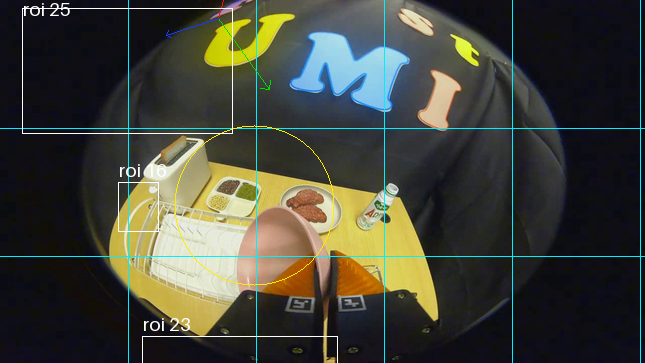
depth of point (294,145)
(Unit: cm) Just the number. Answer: 57.5
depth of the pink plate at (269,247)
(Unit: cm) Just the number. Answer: 21.3
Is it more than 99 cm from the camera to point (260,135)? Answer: No
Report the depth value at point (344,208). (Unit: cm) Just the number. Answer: 59.6
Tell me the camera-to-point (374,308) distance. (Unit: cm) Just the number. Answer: 5.5
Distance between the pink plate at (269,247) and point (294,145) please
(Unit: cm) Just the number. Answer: 45.5
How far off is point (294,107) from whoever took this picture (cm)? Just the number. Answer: 47.3
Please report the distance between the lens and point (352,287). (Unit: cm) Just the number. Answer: 8.2
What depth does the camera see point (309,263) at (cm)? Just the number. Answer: 11.5
